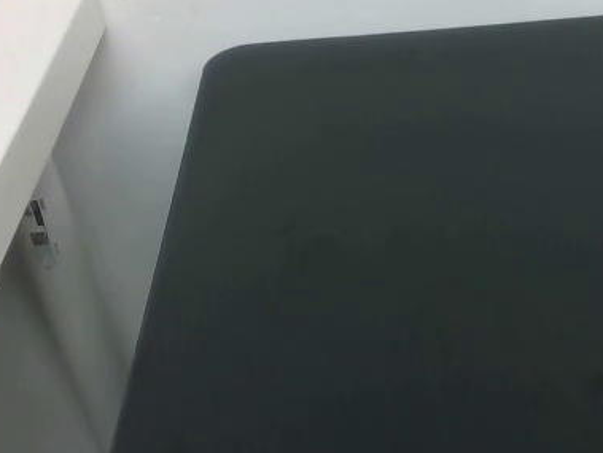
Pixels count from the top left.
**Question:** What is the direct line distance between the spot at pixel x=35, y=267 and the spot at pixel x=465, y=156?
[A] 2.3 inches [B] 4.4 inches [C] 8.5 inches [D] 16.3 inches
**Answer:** D

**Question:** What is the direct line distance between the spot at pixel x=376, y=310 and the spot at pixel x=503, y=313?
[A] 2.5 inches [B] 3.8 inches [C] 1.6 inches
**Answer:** A

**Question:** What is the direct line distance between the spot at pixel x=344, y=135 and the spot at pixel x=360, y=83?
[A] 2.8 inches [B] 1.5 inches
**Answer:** A

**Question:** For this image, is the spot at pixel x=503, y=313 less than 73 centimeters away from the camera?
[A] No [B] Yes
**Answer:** B

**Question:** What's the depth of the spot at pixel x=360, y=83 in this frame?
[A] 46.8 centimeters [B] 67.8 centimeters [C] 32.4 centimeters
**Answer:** B

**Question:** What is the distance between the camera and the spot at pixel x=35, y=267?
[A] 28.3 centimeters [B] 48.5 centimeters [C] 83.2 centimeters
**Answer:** C

